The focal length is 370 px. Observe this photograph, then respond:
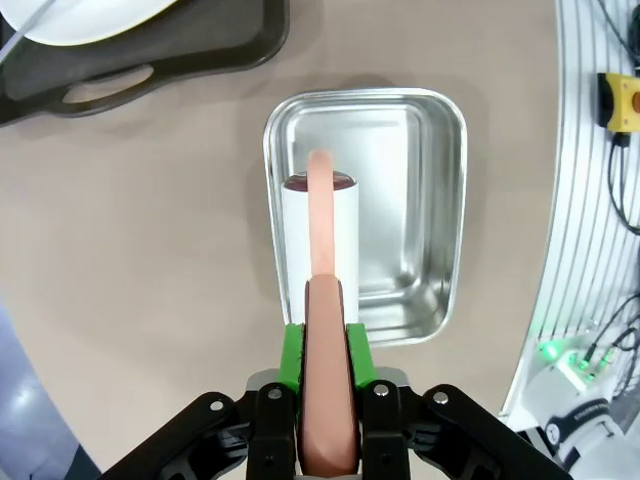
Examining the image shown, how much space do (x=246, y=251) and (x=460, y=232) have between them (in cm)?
16.9

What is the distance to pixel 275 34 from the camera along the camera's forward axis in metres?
0.219

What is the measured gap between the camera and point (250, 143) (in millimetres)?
270

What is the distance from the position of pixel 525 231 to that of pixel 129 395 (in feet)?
1.490

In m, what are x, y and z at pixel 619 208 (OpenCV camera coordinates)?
(0.475, -0.053, 0.454)

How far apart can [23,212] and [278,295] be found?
266 millimetres

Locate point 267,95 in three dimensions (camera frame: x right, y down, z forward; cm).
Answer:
(-3.8, -10.6, 25.7)

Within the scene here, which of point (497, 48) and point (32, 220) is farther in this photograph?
point (32, 220)

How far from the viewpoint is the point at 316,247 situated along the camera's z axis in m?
0.163

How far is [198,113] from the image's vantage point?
0.259 m

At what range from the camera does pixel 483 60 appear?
24.8cm

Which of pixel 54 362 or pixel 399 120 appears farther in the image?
pixel 54 362

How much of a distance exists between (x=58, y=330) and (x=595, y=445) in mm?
743

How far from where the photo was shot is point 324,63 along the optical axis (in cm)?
24.8

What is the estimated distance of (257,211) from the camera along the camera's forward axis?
29.1 cm

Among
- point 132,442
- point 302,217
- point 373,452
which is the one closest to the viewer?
point 373,452

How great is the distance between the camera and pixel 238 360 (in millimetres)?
347

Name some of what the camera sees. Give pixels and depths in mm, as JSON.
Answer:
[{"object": "steel pan", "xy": [432, 293], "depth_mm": 291}, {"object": "lint roller", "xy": [293, 234], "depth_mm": 195}]
